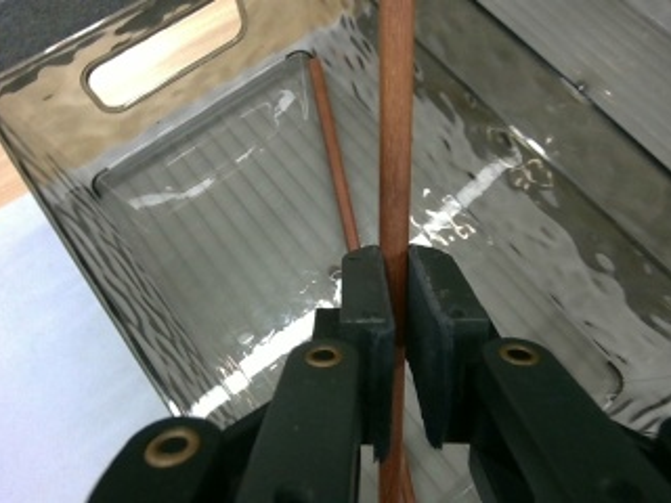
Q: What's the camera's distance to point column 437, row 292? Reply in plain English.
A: 8.0 centimetres or so.
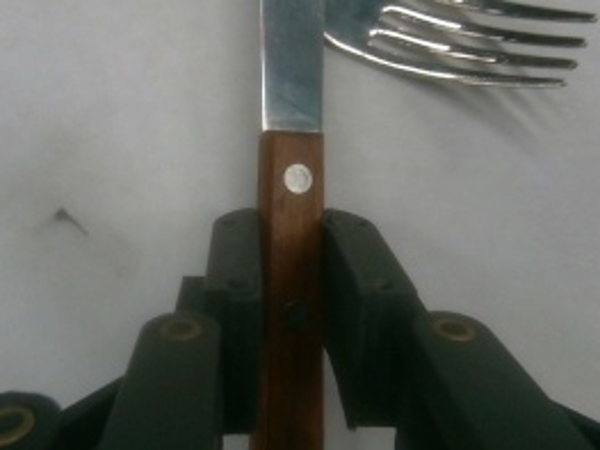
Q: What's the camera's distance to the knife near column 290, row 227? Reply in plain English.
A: 8.7 centimetres or so.
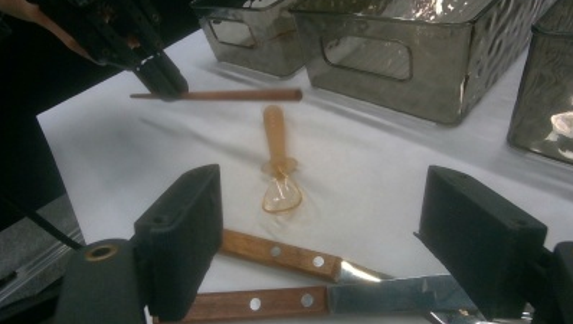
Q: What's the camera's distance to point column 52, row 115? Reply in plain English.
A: 45.2 centimetres or so.
